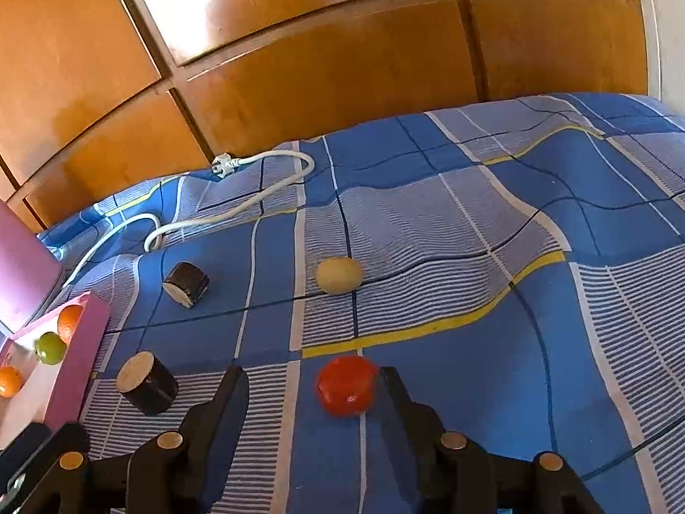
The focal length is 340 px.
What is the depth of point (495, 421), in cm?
12.3
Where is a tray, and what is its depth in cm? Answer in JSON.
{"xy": [53, 390], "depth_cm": 18.8}
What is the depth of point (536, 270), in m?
0.151
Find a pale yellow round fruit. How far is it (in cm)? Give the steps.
Pixel: (338, 274)
Edge pixels: (314, 275), (363, 275)
Size in pixels = 363 − 314 = 49 px
Real size ≈ 3.0 cm
Depth = focal length × real size / size in pixels = 340 × 3.0 / 49 = 20.8 cm
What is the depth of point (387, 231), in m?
0.245
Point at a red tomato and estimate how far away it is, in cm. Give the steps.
Pixel: (344, 385)
Edge pixels: (340, 417), (349, 355)
Size in pixels = √((349 − 340)² + (417 − 355)²) = 63 px
Real size ≈ 2.9 cm
Depth = focal length × real size / size in pixels = 340 × 2.9 / 63 = 15.7 cm
